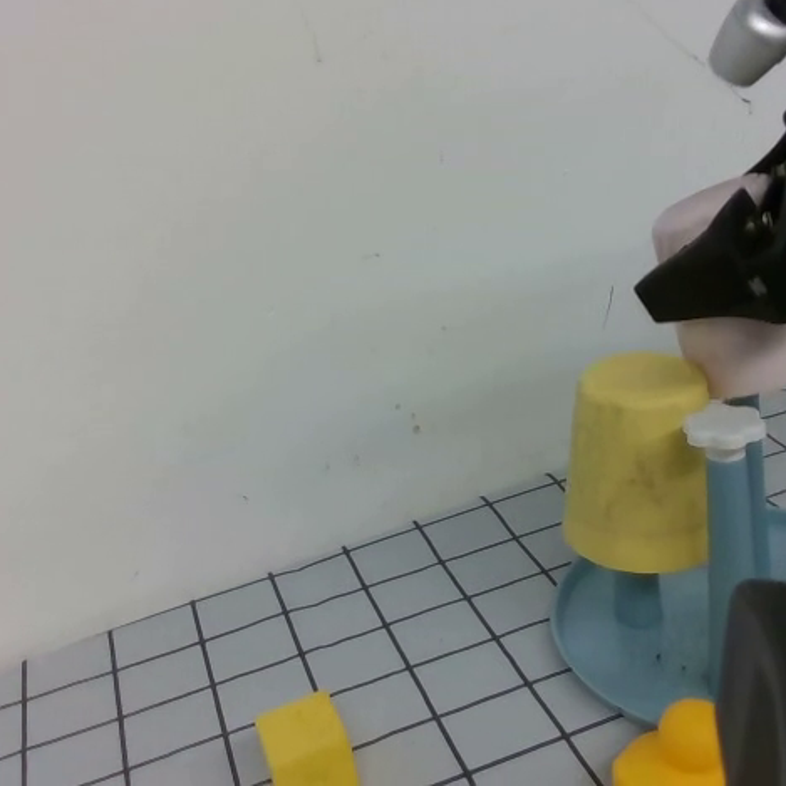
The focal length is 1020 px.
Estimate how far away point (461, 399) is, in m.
0.650
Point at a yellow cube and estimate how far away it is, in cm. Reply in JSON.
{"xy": [304, 736], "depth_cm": 44.8}
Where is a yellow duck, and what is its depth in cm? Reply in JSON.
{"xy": [676, 753], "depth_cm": 40.1}
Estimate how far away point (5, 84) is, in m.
0.488
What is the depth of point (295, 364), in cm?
59.9
